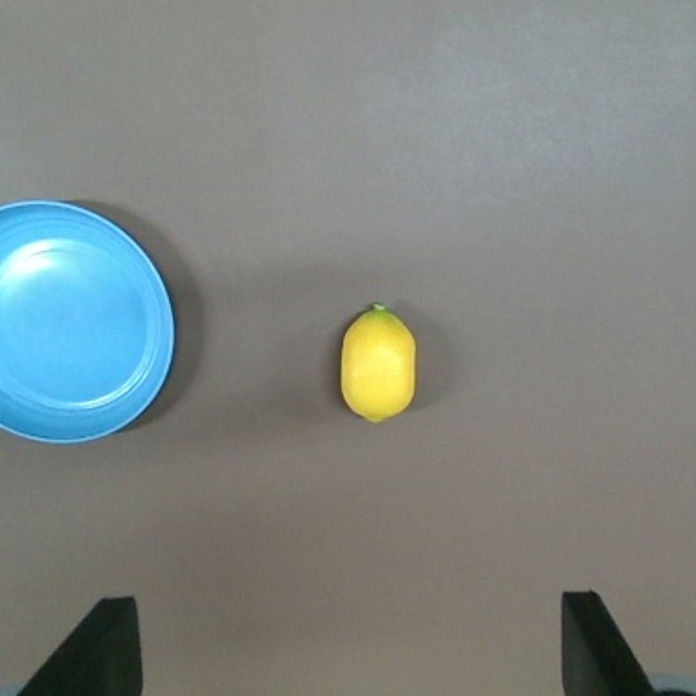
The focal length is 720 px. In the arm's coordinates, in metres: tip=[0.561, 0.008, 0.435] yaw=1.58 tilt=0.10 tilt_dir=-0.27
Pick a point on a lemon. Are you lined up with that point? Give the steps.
Lemon: at (377, 344)
Spot straight below the gripper: (395, 304)
Error right in the image ≈ -0.012 m
Error up in the image ≈ -0.022 m
Image right, in the arm's axes = (cos(yaw), sin(yaw)) = (cos(1.58), sin(1.58)) = (-0.009, 1.000)
Image up, in the arm's axes = (-sin(yaw), cos(yaw)) = (-1.000, -0.009)
Move = error right × image right + error up × image up = -0.012 × (-0.009, 1.000) + (-0.022) × (-1.000, -0.009) = (0.022, -0.012) m
New position = tip + move = (0.561, 0.008) + (0.022, -0.012) = (0.583, -0.004) m
Length of the move = √(0.022² + (-0.012)²) = 0.025 m
Lined up (within 0.02 m)? 0.025 ≥ 0.02, so no
